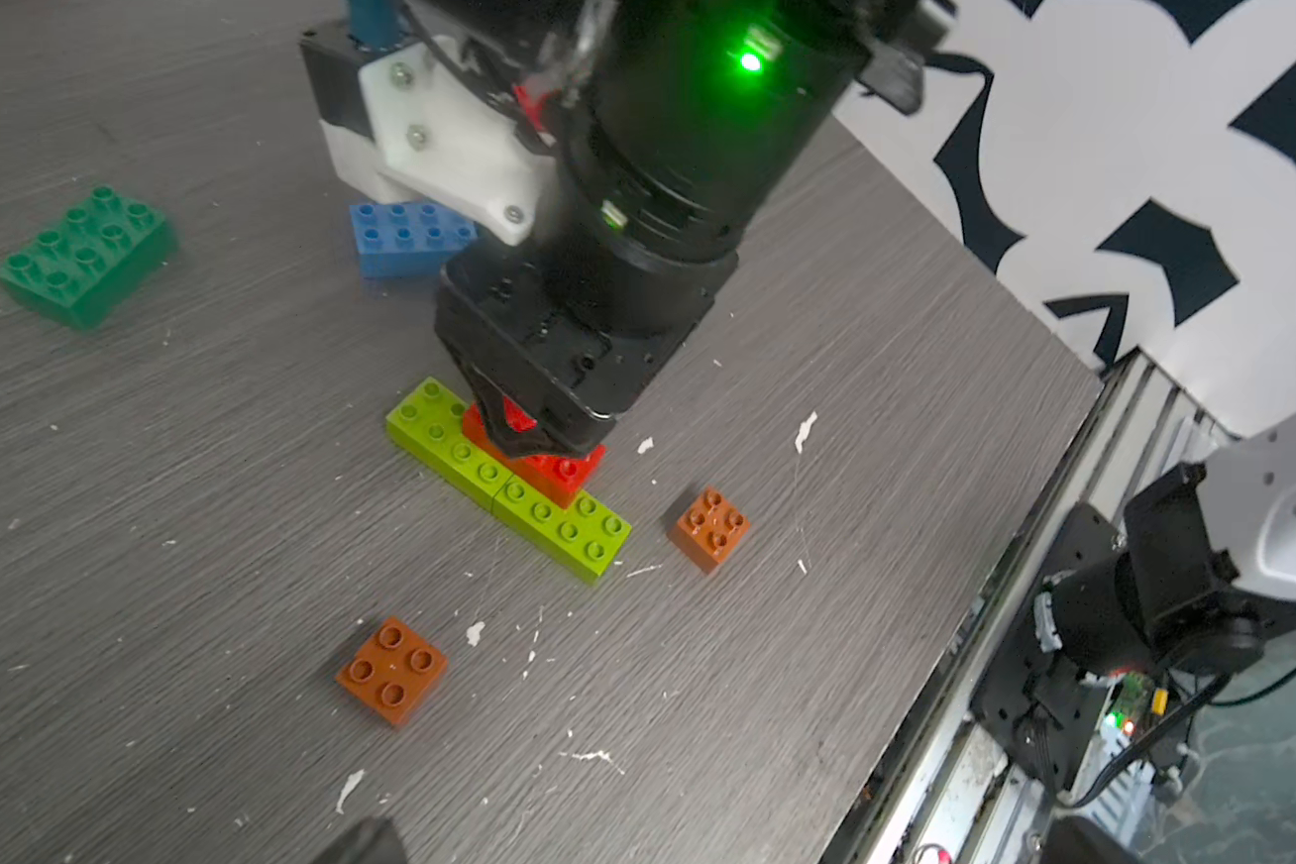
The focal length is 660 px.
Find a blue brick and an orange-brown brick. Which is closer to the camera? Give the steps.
Blue brick: pixel (411, 236), depth ≈ 37.0 cm
Orange-brown brick: pixel (398, 665), depth ≈ 28.3 cm
Compare the depths: 28.3 < 37.0
Closer to the camera: orange-brown brick
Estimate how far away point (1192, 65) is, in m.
0.498
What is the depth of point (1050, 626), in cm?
41.8
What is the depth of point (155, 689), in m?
0.265
